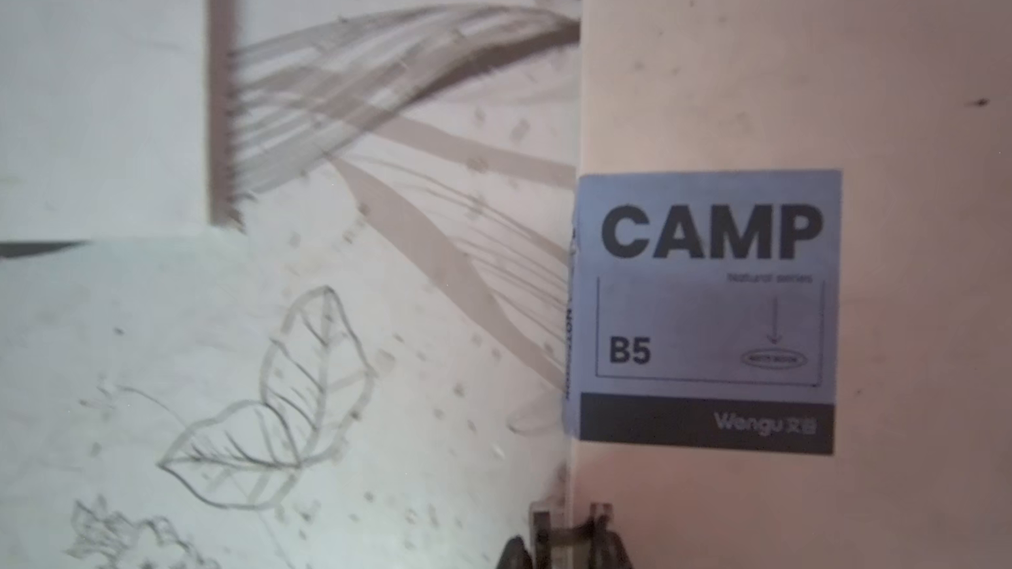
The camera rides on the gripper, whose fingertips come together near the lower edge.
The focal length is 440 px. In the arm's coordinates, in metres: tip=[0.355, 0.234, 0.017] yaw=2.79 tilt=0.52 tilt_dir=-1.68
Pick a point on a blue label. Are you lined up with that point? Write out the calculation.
Blue label: at (706, 309)
Spot straight below the gripper: (564, 564)
Gap right in the picture ≈ 0.030 m
Gap up in the picture ≈ 0.051 m
Picture right, in the arm's axes = (cos(yaw), sin(yaw)) = (cos(2.79), sin(2.79)) = (-0.939, 0.344)
Picture up, in the arm's axes = (-sin(yaw), cos(yaw)) = (-0.344, -0.939)
Move = gap right × picture right + gap up × picture up = 0.030 × (-0.939, 0.344) + 0.051 × (-0.344, -0.939) = (-0.046, -0.038) m
Target = tip + move = (0.355, 0.234) + (-0.046, -0.038) = (0.309, 0.196) m
Distance to move = √((-0.046)² + (-0.038)²) = 0.060 m
Lined up (within 0.02 m)? 0.060 ≥ 0.02, so no
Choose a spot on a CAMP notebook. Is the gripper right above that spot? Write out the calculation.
CAMP notebook: at (895, 335)
Spot straight below the gripper: (564, 564)
Gap right in the picture ≈ 0.070 m
Gap up in the picture ≈ 0.046 m
Picture right, in the arm's axes = (cos(yaw), sin(yaw)) = (cos(2.79), sin(2.79)) = (-0.939, 0.344)
Picture up, in the arm's axes = (-sin(yaw), cos(yaw)) = (-0.344, -0.939)
Move = gap right × picture right + gap up × picture up = 0.070 × (-0.939, 0.344) + 0.046 × (-0.344, -0.939) = (-0.082, -0.019) m
Target = tip + move = (0.355, 0.234) + (-0.082, -0.019) = (0.273, 0.215) m
Distance to move = √((-0.082)² + (-0.019)²) = 0.084 m
Lined up (within 0.02 m)? 0.084 ≥ 0.02, so no
